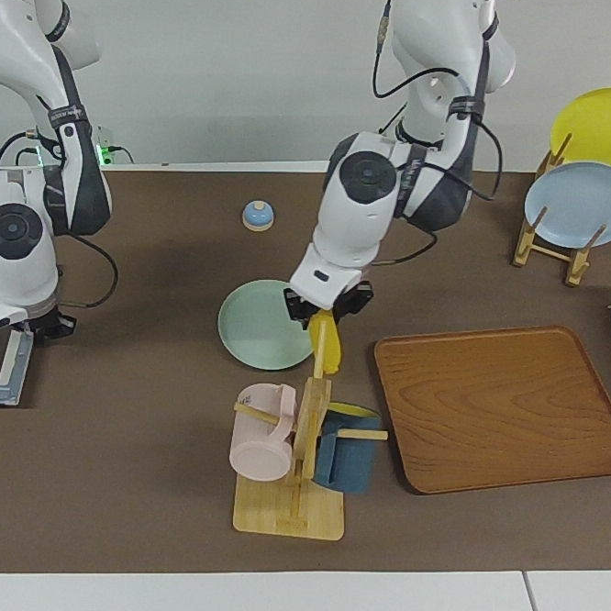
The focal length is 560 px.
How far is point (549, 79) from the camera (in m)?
1.815
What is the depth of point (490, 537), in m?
0.814
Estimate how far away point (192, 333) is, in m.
1.010
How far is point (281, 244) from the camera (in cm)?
113.1
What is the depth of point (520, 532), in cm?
82.0
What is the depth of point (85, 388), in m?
0.943
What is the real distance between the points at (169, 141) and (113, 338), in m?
1.117
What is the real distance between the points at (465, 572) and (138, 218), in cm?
83.9
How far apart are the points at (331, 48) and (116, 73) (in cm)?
65.8
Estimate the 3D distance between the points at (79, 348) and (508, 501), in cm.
73.0
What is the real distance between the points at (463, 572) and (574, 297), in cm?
56.6
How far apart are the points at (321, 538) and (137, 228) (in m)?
0.667
